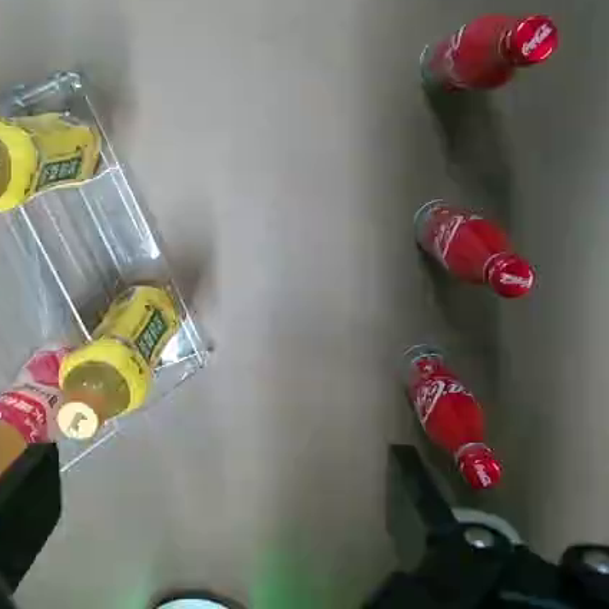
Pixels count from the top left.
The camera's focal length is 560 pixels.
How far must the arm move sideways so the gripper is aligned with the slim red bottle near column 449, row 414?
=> About 16.5 cm right.
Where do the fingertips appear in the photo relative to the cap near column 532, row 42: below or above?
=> In the photo, the fingertips are below the cap near column 532, row 42.
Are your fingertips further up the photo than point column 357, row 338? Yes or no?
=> No.
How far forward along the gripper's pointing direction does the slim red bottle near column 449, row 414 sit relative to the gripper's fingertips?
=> Approx. 30.1 cm.
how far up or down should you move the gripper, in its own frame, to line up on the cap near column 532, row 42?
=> Shift 16.5 cm up.
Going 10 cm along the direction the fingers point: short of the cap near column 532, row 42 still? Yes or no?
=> Yes
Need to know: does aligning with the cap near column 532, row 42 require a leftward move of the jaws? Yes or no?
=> No
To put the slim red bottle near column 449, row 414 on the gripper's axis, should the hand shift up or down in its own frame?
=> It's down.
